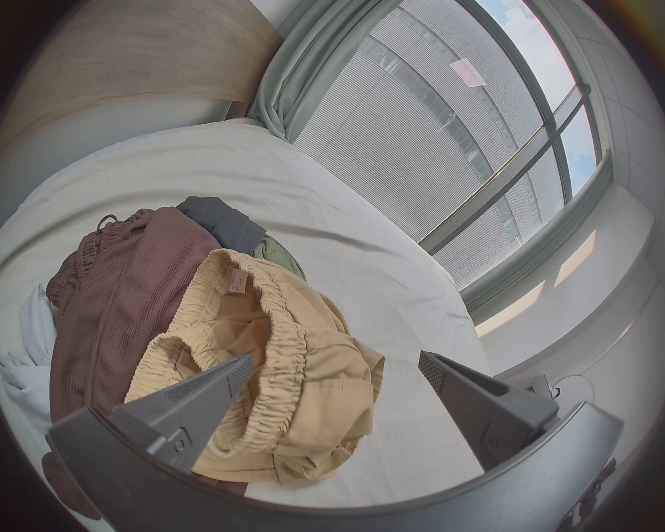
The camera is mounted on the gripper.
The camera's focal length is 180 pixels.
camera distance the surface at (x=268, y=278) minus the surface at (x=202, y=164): -184 millimeters
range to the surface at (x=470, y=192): 1141 millimeters
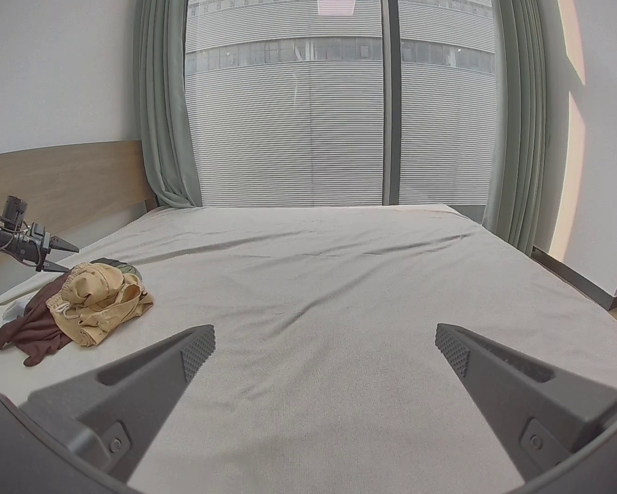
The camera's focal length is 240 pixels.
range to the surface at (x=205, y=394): 375 millimeters
